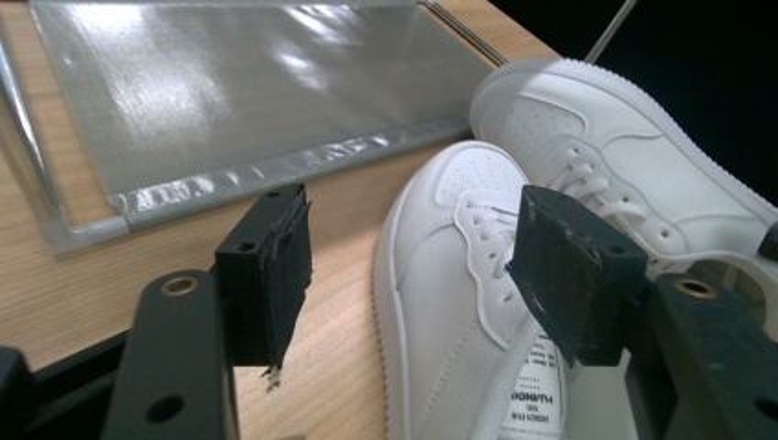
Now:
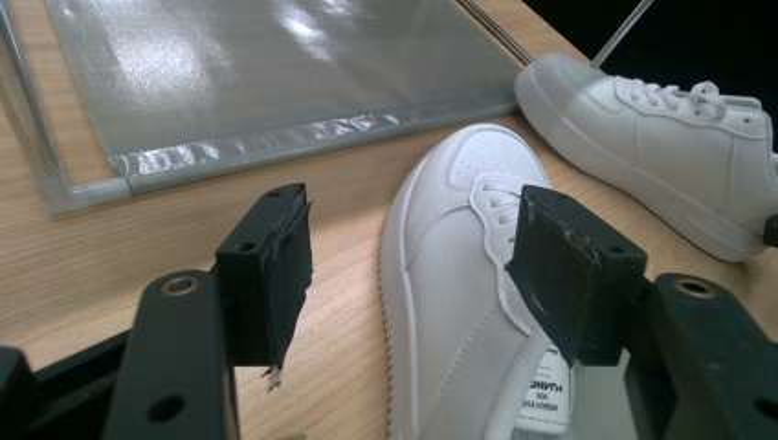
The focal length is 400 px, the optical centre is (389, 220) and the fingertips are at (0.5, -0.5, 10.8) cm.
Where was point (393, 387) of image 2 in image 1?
[389, 406]
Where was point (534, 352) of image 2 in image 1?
[511, 366]
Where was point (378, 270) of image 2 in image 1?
[372, 290]
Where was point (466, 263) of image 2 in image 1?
[450, 280]
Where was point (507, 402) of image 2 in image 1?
[488, 416]
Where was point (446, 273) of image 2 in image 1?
[432, 291]
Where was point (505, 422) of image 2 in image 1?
[487, 436]
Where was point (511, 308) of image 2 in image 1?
[489, 324]
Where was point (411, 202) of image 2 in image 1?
[400, 222]
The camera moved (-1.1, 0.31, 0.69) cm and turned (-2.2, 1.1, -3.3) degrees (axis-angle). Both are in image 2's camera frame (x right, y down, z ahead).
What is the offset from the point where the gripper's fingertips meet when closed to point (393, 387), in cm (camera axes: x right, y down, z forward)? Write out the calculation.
Match in image 1: (389, 406)
Lens distortion: small
With the camera's turn undone = (389, 406) rotated by (2.2, -1.1, 3.3) degrees = (371, 387)
Disparity in x = 371 − 393 = -22 px
Pixels from centre = 371 − 389 = -18 px
Depth = (focal length × move right − pixels from centre × move ahead) ÷ disparity = (400 × (-1.1) − (-18) × 0.69) ÷ (-22) = (-440 − (-12.42)) ÷ (-22) = -427.58 ÷ (-22) = 19.4 cm
Right of the camera = (x − centre x) × depth ÷ focal length = (393 − 389) × 19.4 ÷ 400 = 0.2 cm
Down from the camera = (y − centre y) × depth ÷ focal length = (387 − 220) × 19.4 ÷ 400 = 8.1 cm
Offset = (right, down, depth) − fingertips = (0.2, 8.1, 19.4) − (0.5, -0.5, 10.8) = (-0.3, 8.6, 8.6) cm
Would the fingertips close on that exact spot? no
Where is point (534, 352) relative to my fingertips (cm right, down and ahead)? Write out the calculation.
Match in image 1: (511, 366)
Lens distortion: small
With the camera's turn undone = (511, 366) rotated by (2.2, -1.1, 3.3) degrees = (493, 354)
Disparity in x = 493 − 534 = -41 px
Pixels from centre = 493 − 389 = 104 px
Depth = (focal length × move right − pixels from centre × move ahead) ÷ disparity = (400 × (-1.1) − 104 × 0.69) ÷ (-41) = (-440 − 71.76) ÷ (-41) = -511.76 ÷ (-41) = 12.5 cm
Right of the camera = (x − centre x) × depth ÷ focal length = (534 − 389) × 12.5 ÷ 400 = 4.5 cm
Down from the camera = (y − centre y) × depth ÷ focal length = (352 − 220) × 12.5 ÷ 400 = 4.1 cm
Offset = (right, down, depth) − fingertips = (4.5, 4.1, 12.5) − (0.5, -0.5, 10.8) = (4.0, 4.6, 1.7) cm
Would the fingertips close on that exact spot? no
